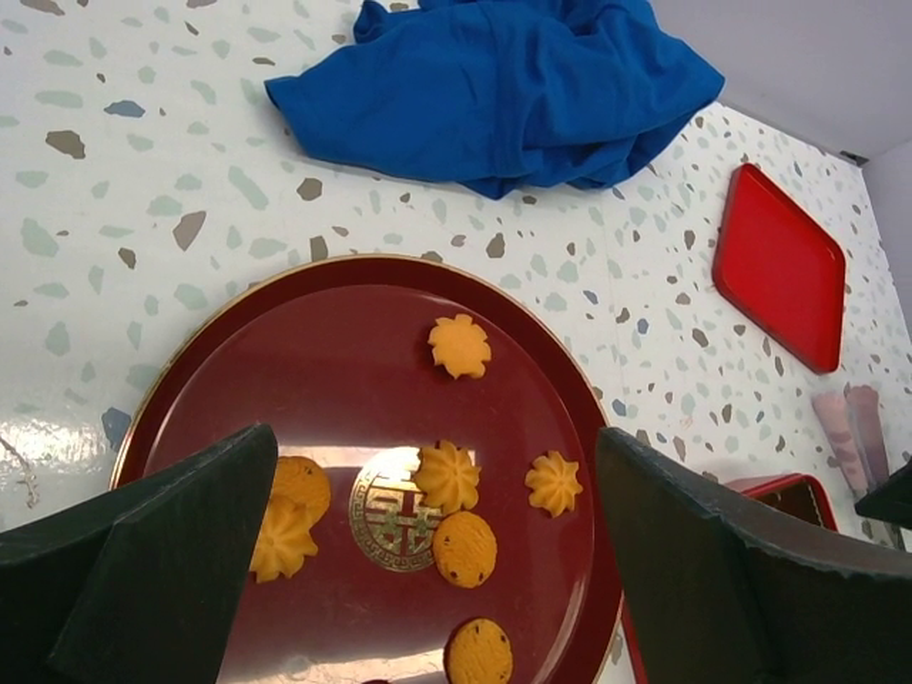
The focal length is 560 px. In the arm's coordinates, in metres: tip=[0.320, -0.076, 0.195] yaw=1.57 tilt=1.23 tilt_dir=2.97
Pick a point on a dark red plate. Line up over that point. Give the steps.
Dark red plate: pixel (318, 355)
Spot straight below the gripper: (300, 493)
Error right in the image ≈ 0.004 m
Error up in the image ≈ 0.079 m
Image right, in the arm's axes = (cos(yaw), sin(yaw)) = (cos(1.57), sin(1.57)) = (0.001, 1.000)
Image up, in the arm's axes = (-sin(yaw), cos(yaw)) = (-1.000, 0.001)
Move = error right × image right + error up × image up = 0.004 × (0.001, 1.000) + 0.079 × (-1.000, 0.001) = (-0.079, 0.004) m
Goal = tip + move = (0.320, -0.076) + (-0.079, 0.004) = (0.241, -0.072) m
Length of the move = √((-0.079)² + 0.004²) = 0.079 m
Lined up before moving (within 0.02 m)? 0.079 ≥ 0.02, so no
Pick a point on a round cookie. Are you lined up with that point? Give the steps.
Round cookie: pixel (463, 545)
Spot straight below the gripper: (300, 493)
Error right in the image ≈ 0.098 m
Error up in the image ≈ -0.026 m
Image right, in the arm's axes = (cos(yaw), sin(yaw)) = (cos(1.57), sin(1.57)) = (0.001, 1.000)
Image up, in the arm's axes = (-sin(yaw), cos(yaw)) = (-1.000, 0.001)
Move = error right × image right + error up × image up = 0.098 × (0.001, 1.000) + (-0.026) × (-1.000, 0.001) = (0.026, 0.098) m
Goal = tip + move = (0.320, -0.076) + (0.026, 0.098) = (0.346, 0.022) m
Length of the move = √(0.026² + 0.098²) = 0.101 m
Lined up (within 0.02 m)? 0.101 ≥ 0.02, so no
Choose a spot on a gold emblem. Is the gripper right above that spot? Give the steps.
Gold emblem: pixel (391, 519)
Spot straight below the gripper: (300, 493)
Error right in the image ≈ 0.054 m
Error up in the image ≈ -0.012 m
Image right, in the arm's axes = (cos(yaw), sin(yaw)) = (cos(1.57), sin(1.57)) = (0.001, 1.000)
Image up, in the arm's axes = (-sin(yaw), cos(yaw)) = (-1.000, 0.001)
Move = error right × image right + error up × image up = 0.054 × (0.001, 1.000) + (-0.012) × (-1.000, 0.001) = (0.012, 0.054) m
Goal = tip + move = (0.320, -0.076) + (0.012, 0.054) = (0.332, -0.022) m
Length of the move = √(0.012² + 0.054²) = 0.055 m
Lined up (within 0.02 m)? 0.055 ≥ 0.02, so no
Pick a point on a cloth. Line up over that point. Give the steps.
Cloth: pixel (492, 96)
Spot straight below the gripper: (300, 493)
Error right in the image ≈ 0.096 m
Error up in the image ≈ 0.271 m
Image right, in the arm's axes = (cos(yaw), sin(yaw)) = (cos(1.57), sin(1.57)) = (0.001, 1.000)
Image up, in the arm's axes = (-sin(yaw), cos(yaw)) = (-1.000, 0.001)
Move = error right × image right + error up × image up = 0.096 × (0.001, 1.000) + 0.271 × (-1.000, 0.001) = (-0.271, 0.096) m
Goal = tip + move = (0.320, -0.076) + (-0.271, 0.096) = (0.049, 0.020) m
Length of the move = √((-0.271)² + 0.096²) = 0.288 m
Lined up before moving (within 0.02 m)? 0.288 ≥ 0.02, so no
